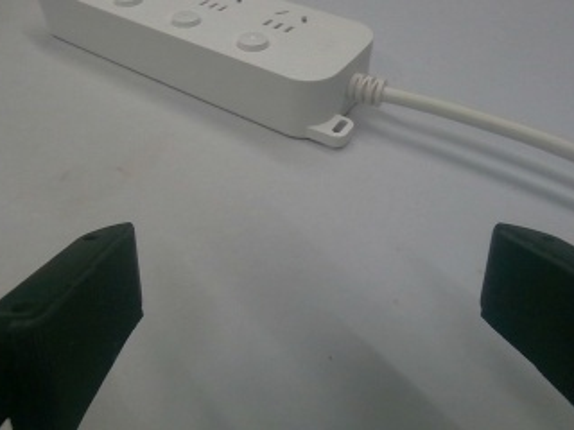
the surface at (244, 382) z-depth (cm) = 12
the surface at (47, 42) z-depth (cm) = 24
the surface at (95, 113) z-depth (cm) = 20
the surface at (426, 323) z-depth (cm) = 13
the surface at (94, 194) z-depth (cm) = 16
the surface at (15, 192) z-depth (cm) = 16
